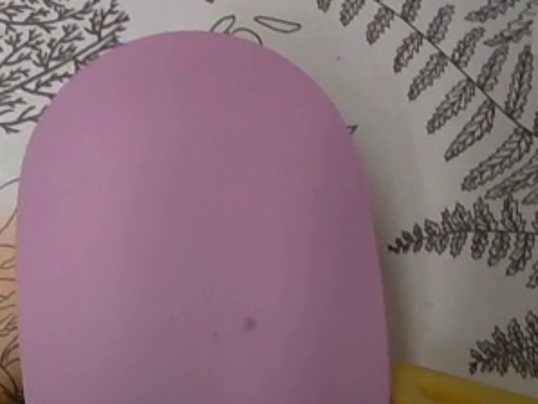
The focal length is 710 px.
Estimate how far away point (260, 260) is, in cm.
7.4
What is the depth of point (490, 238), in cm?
10.2
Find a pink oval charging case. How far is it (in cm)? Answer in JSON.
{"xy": [201, 303], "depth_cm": 7.3}
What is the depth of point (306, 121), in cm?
8.0
